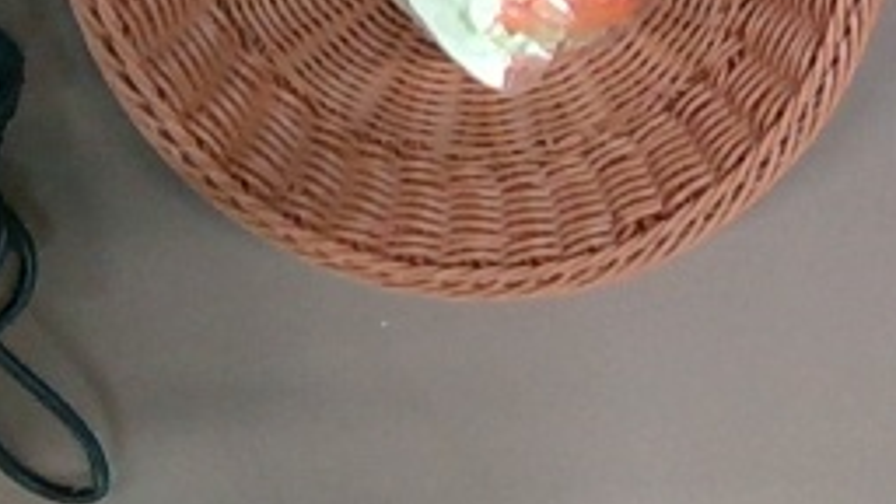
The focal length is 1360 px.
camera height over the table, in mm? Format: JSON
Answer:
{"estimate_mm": 502}
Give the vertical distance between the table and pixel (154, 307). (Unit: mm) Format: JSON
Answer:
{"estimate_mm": 0}
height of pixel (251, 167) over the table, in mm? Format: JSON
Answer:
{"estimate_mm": 38}
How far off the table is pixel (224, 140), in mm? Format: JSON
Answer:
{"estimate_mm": 36}
